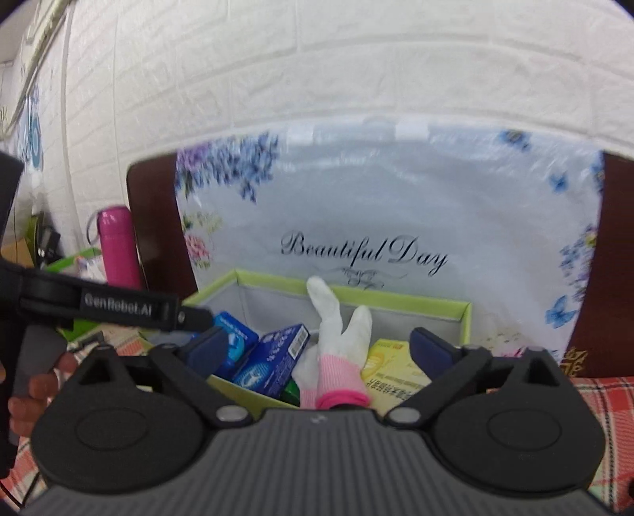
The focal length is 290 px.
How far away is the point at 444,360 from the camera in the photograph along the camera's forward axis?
9.4cm

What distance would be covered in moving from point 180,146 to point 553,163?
1.455 feet

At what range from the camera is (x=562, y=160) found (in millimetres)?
176

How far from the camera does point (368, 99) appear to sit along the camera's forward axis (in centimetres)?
25.1

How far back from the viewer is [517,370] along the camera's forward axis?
0.220ft

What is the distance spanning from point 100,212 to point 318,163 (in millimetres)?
356

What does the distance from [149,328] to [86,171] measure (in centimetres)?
65.1

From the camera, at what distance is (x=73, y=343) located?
0.351 meters

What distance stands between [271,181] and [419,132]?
15.5 centimetres

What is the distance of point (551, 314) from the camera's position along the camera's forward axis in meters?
0.220

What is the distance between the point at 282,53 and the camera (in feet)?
0.865

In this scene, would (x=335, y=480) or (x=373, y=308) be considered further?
(x=373, y=308)

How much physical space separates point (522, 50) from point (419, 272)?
24.4 cm

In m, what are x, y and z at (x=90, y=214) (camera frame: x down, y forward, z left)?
(-0.105, 0.563, 0.559)

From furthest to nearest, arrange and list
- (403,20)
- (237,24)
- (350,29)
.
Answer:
(237,24), (350,29), (403,20)

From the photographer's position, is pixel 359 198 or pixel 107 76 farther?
pixel 107 76

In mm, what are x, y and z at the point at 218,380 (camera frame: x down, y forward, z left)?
(87, 188, 70)

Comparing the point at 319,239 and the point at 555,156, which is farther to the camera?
the point at 319,239

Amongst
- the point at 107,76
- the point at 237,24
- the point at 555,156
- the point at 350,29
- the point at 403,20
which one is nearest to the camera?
the point at 555,156

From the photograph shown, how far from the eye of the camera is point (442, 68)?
0.693ft

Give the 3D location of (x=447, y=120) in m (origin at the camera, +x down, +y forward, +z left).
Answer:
(-0.122, 0.225, -0.116)

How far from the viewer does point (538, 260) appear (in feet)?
0.699

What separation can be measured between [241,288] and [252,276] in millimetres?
28
